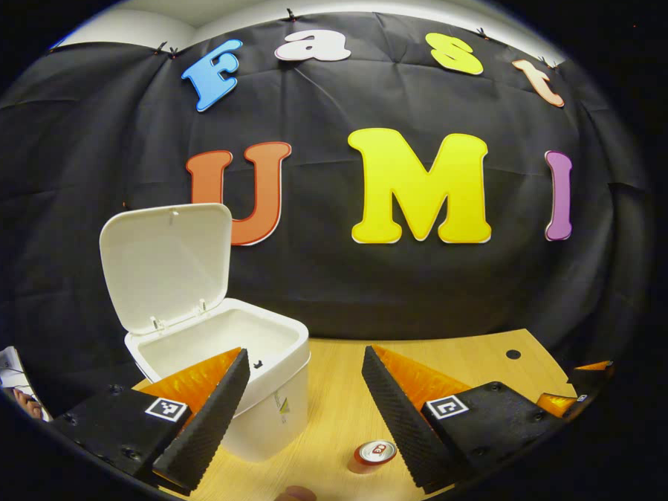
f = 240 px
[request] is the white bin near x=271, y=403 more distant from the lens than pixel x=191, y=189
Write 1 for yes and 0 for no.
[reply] 0
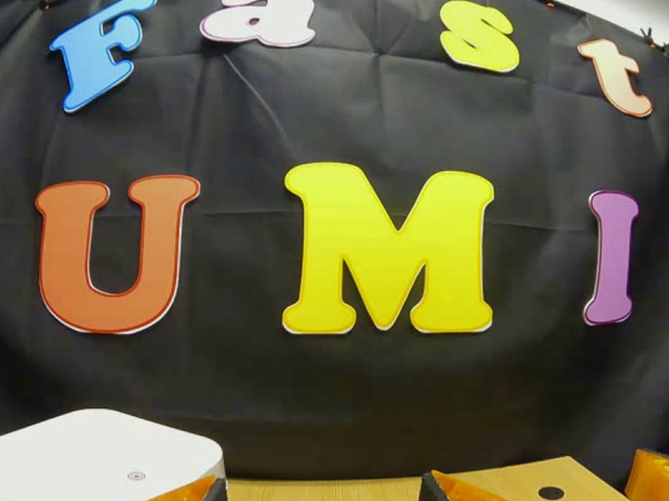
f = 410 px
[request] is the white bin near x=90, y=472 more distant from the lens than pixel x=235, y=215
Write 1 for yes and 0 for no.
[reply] 0
